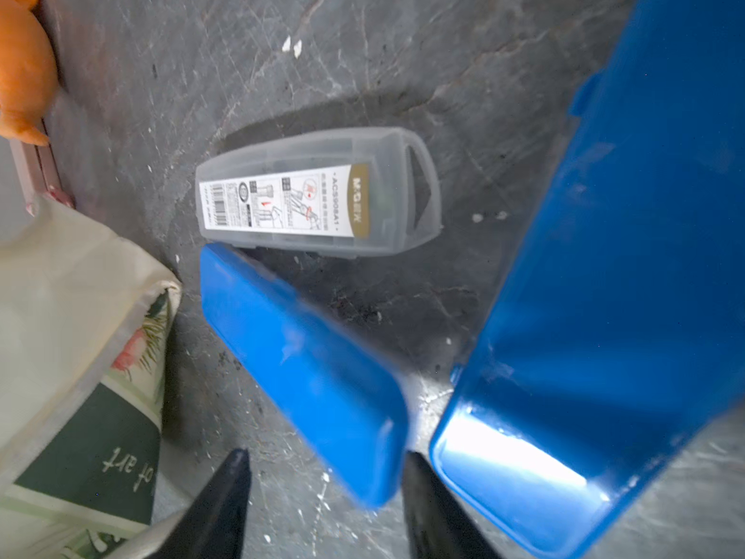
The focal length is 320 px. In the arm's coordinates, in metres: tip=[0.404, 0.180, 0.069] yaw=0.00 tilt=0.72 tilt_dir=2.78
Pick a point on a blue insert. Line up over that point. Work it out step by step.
Blue insert: at (649, 307)
Where the gripper would land: (354, 445)
Gap right in the image ≈ 0.063 m
Gap up in the image ≈ 0.048 m
Image right, in the arm's axes = (cos(yaw), sin(yaw)) = (cos(0.00), sin(0.00)) = (1.000, 0.000)
Image up, in the arm's axes = (-sin(yaw), cos(yaw)) = (0.000, 1.000)
Move = gap right · image right + gap up · image up = 0.063 · (1.000, 0.000) + 0.048 · (0.000, 1.000) = (0.063, 0.048) m
Target = tip + move = (0.404, 0.180) + (0.063, 0.048) = (0.467, 0.228) m
Length of the move = √(0.063² + 0.048²) = 0.079 m
Lined up before moving (within 0.02 m)? 0.079 ≥ 0.02, so no
